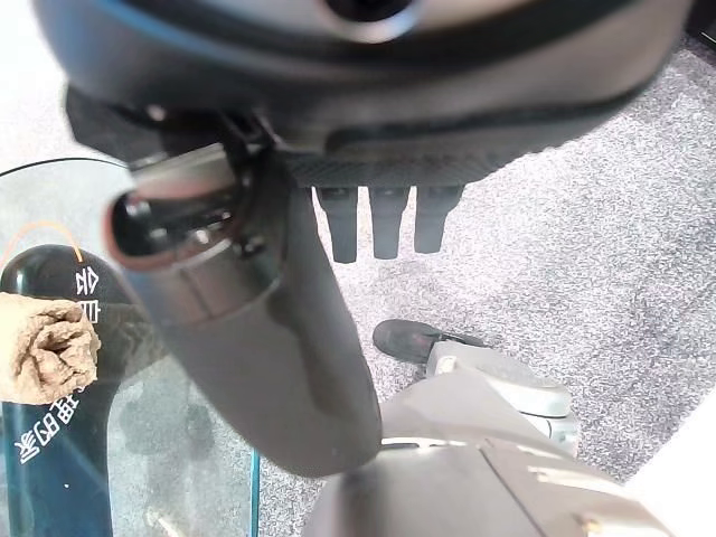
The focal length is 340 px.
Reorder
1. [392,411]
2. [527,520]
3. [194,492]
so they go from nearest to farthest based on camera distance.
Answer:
[527,520] → [392,411] → [194,492]

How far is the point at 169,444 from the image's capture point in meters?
0.641

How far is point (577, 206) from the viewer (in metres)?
0.537

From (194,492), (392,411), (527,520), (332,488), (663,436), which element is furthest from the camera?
(194,492)

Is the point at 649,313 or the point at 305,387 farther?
the point at 649,313

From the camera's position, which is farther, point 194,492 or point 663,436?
point 194,492

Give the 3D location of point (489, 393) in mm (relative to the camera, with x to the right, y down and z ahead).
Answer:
(80, 69, 205)

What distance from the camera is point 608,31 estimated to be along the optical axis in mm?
40

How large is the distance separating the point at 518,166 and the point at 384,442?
55.6 centimetres

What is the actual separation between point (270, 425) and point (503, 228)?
0.554 metres

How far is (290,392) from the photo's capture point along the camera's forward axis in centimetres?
7.2

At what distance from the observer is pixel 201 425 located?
2.082 feet

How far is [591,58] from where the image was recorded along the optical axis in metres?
0.043

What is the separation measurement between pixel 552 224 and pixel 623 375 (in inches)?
9.88

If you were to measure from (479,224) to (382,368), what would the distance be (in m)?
0.291

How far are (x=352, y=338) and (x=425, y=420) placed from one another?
0.307ft

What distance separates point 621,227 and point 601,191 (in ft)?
0.210

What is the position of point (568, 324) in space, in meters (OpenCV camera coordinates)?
(0.328, 0.069, 0.525)

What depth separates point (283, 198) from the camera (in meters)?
0.060

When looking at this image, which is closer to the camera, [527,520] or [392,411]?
[527,520]

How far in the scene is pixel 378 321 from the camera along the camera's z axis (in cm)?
57.2

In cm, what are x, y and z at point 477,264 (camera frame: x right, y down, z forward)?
(19.6, -2.6, 55.3)

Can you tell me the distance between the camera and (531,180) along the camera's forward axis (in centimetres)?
55.3
